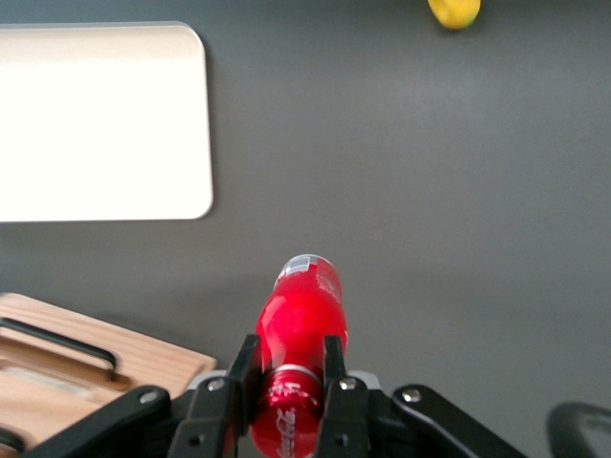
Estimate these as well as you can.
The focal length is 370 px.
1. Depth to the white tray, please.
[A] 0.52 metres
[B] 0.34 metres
A
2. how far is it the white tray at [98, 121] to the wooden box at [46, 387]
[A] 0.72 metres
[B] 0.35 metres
B
